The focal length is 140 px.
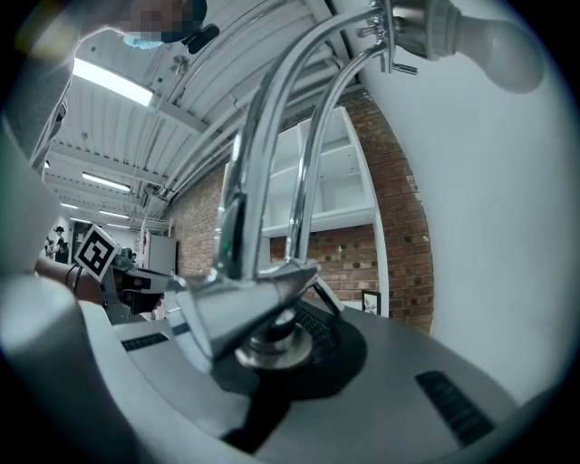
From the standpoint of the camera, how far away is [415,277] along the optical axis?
57.2 centimetres

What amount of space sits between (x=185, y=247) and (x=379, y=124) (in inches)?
116.86

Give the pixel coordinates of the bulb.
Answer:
[494, 45]

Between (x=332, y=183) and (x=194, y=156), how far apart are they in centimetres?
229.6

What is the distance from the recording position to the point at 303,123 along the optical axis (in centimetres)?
70.1

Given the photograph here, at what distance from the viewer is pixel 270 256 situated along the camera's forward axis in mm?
1057

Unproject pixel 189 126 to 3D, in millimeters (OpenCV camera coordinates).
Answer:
(-1298, -1333, 1261)

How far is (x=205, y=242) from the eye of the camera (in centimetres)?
163.8

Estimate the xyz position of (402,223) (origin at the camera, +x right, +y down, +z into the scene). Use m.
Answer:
(0.631, -0.038, 0.647)

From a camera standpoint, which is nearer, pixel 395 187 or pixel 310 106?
pixel 395 187

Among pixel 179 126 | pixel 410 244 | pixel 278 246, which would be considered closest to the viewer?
pixel 410 244

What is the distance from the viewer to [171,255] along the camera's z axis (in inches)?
80.95

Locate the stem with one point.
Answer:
(263, 190)

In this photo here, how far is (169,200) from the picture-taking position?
2.839 metres

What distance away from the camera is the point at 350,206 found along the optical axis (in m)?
0.750

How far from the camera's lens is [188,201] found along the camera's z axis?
2201mm

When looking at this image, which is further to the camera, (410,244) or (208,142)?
(208,142)

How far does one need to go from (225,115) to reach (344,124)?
119.4cm

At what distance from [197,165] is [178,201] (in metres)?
1.496
